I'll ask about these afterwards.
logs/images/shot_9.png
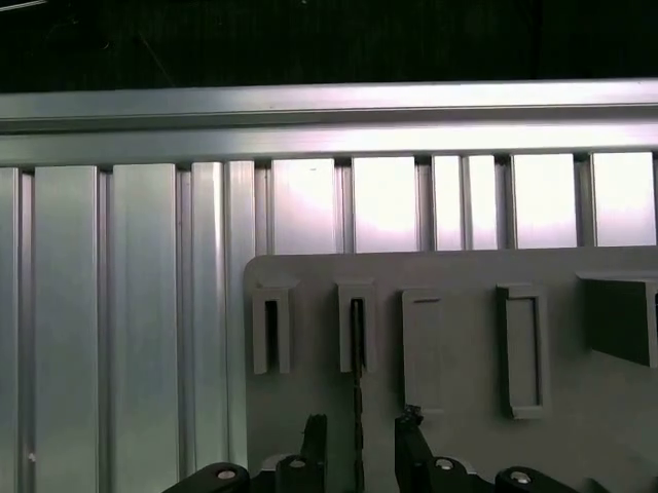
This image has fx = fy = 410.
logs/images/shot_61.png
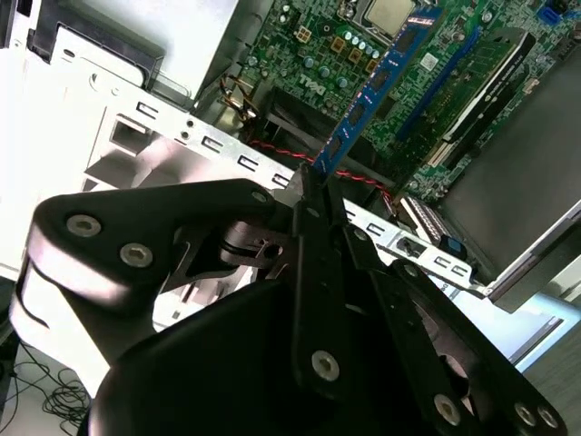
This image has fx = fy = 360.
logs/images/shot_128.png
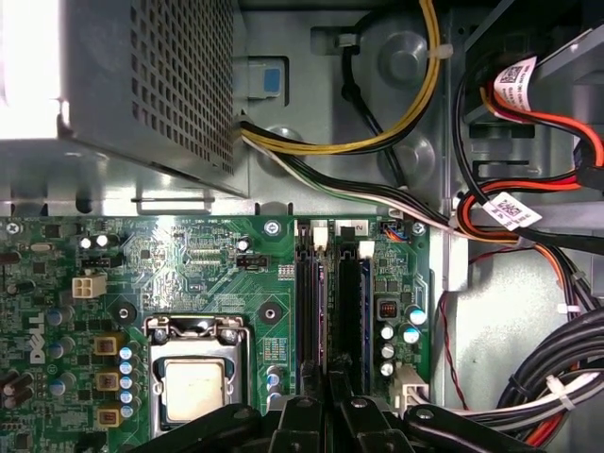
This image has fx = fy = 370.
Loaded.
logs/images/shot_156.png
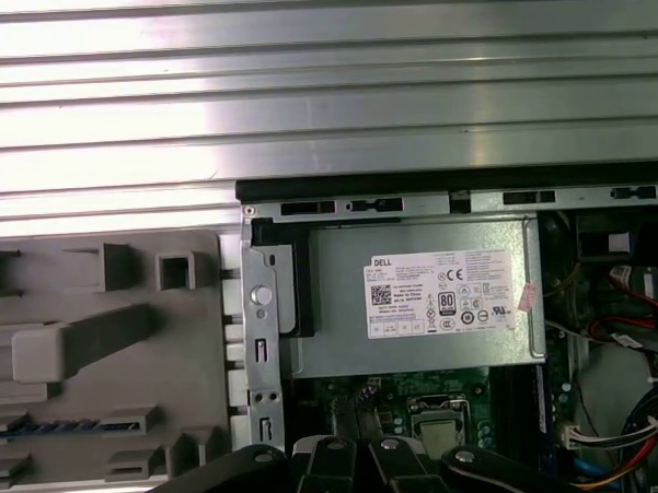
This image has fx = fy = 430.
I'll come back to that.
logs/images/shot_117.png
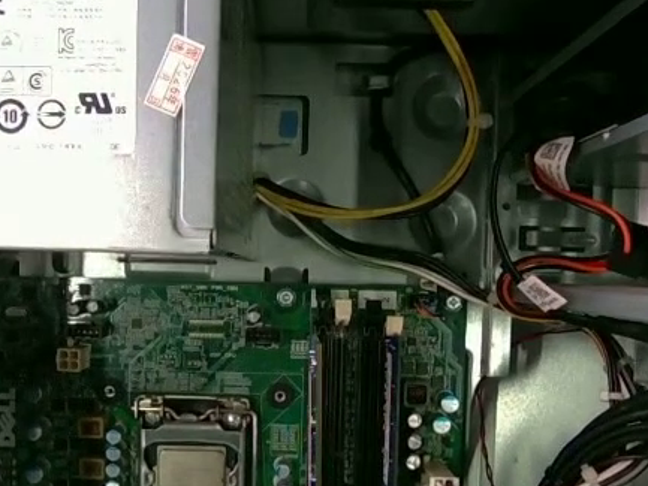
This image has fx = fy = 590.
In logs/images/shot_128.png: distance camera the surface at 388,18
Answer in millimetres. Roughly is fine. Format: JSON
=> {"estimate_mm": 193}
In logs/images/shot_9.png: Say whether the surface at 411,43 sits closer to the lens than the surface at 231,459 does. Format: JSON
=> {"estimate": false}
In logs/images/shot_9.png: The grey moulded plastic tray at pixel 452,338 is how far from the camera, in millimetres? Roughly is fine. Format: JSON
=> {"estimate_mm": 191}
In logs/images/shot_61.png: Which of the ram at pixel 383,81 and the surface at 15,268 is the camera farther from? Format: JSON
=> {"estimate": "surface at 15,268"}
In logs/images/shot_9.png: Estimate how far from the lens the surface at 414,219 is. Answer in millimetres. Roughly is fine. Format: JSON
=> {"estimate_mm": 199}
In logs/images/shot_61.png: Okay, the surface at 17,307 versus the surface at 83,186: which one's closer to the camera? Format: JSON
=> {"estimate": "surface at 17,307"}
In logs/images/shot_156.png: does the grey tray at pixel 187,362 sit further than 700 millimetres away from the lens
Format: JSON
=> {"estimate": false}
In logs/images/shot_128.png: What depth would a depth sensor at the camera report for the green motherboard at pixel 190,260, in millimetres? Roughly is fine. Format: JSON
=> {"estimate_mm": 189}
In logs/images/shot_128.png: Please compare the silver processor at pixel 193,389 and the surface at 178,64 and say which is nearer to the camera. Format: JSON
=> {"estimate": "surface at 178,64"}
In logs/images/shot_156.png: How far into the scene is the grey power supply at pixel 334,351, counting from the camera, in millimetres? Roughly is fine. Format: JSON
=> {"estimate_mm": 223}
